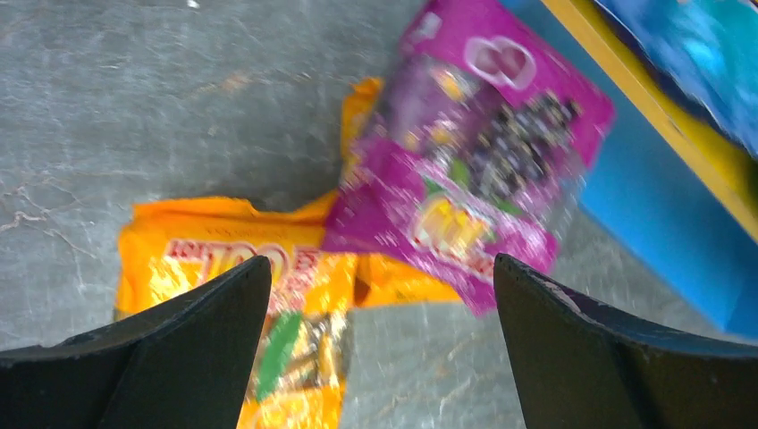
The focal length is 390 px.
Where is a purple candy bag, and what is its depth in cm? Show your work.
Pixel: (477, 145)
Edges: (425, 271), (528, 29)
Apparent span = sqrt((528 - 425)^2 + (271 - 29)^2) = 263 px
Actual span: about 14.1 cm
Depth = focal length * actual span / apparent span = 390 * 14.1 / 263 = 20.9 cm
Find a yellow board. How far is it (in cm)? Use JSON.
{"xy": [725, 167], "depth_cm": 24.1}
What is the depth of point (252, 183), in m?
0.276
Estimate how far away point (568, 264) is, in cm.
38.6
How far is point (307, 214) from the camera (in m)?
0.236
